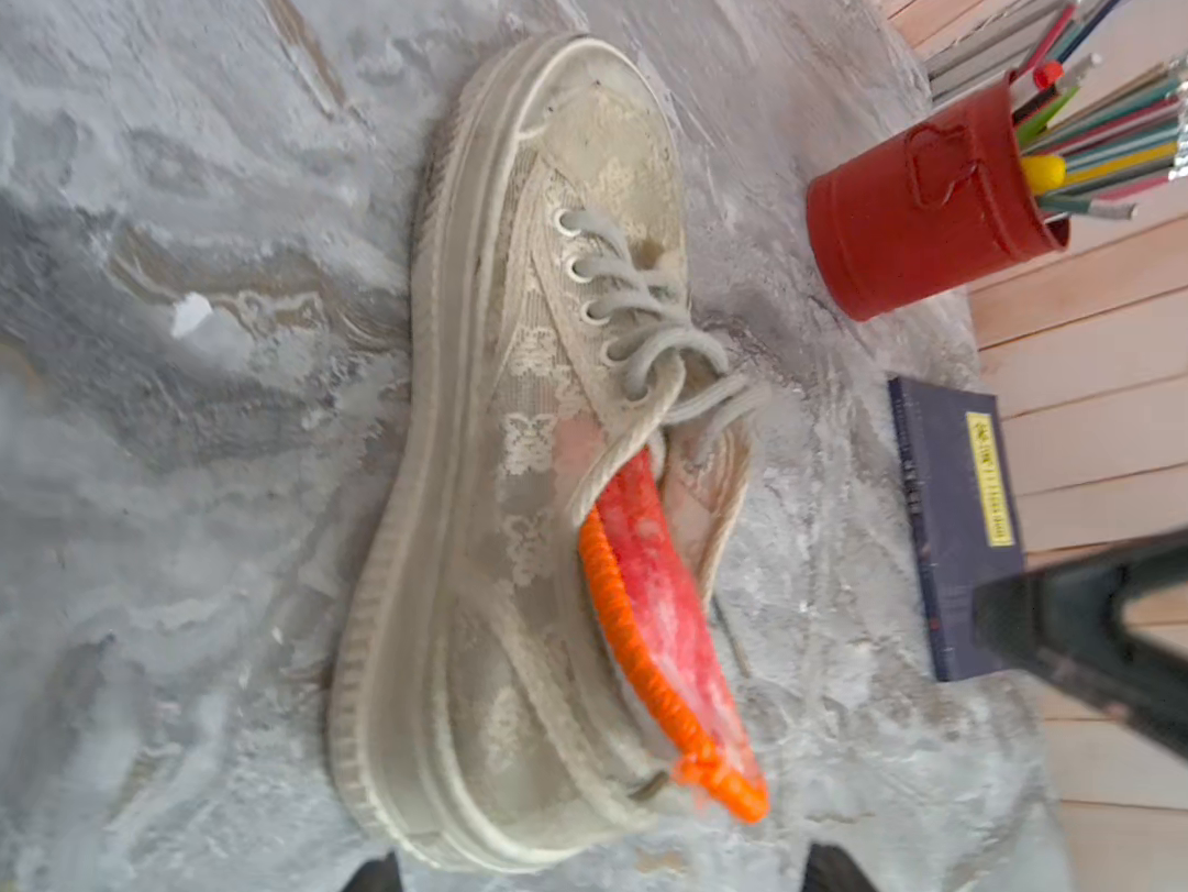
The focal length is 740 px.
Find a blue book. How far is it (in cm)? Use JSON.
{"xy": [956, 478], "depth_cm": 49.3}
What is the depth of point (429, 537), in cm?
18.4
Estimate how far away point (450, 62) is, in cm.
26.3
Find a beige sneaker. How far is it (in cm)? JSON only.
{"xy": [502, 758], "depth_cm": 16.4}
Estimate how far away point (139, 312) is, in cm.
17.8
